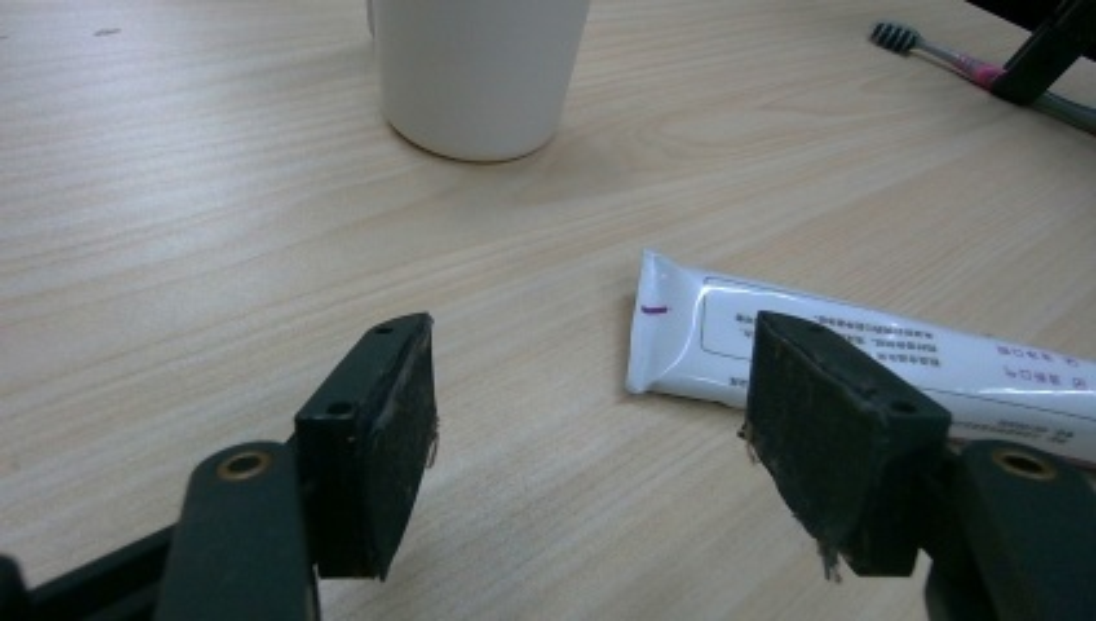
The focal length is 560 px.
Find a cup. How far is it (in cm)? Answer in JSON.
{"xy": [474, 55], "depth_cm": 17.1}
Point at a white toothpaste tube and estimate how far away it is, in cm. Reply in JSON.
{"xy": [1014, 389], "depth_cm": 14.1}
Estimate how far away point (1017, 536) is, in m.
0.052
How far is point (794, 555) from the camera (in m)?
0.129
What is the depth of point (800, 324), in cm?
9.4
